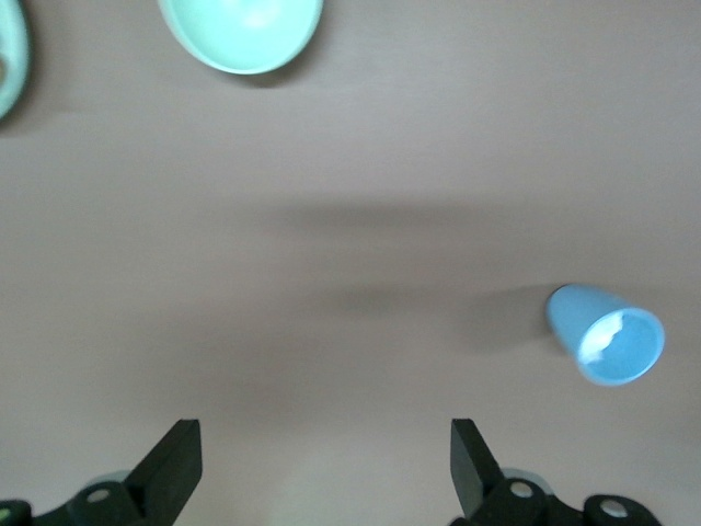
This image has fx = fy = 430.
What's the depth of the spot at <262, 16> in this frame (mm)?
about 397 millimetres
Which is the closer of the two, the spot at <554, 232> or the spot at <493, 423>?
the spot at <554, 232>
how far between the spot at <681, 204> and the spot at <173, 316>
Report lengths in mm.
about 590 millimetres
Kindly provide the distance between the spot at <493, 423> and the spot at <228, 369>. Report lengths in mm.
about 347 millimetres
